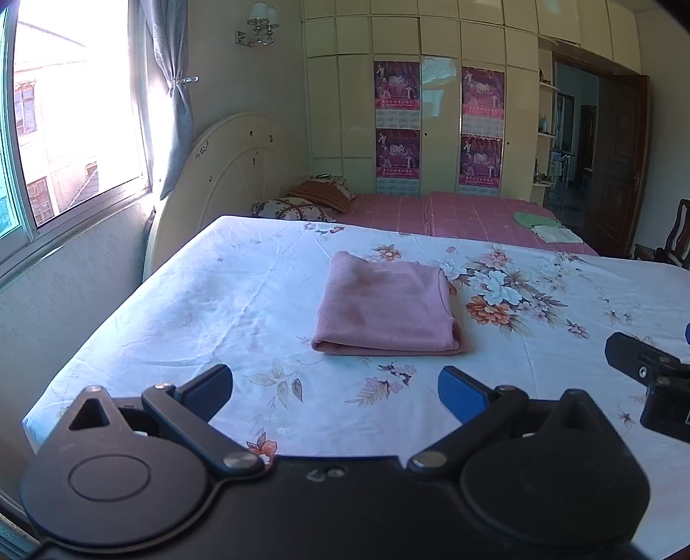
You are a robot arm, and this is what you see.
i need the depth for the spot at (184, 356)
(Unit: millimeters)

483 mm

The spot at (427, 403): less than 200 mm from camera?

no

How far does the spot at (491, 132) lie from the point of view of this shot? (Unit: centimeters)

230.3 cm

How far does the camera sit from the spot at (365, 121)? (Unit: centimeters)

249.1 cm

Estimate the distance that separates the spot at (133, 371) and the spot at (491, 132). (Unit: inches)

115.4 in

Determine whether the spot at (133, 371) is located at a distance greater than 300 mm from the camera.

yes

